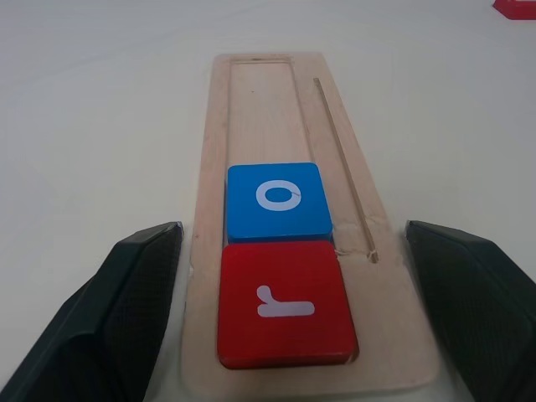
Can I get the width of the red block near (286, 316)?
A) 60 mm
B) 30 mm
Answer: B
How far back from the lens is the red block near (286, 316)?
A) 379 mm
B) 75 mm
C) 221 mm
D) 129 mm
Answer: B
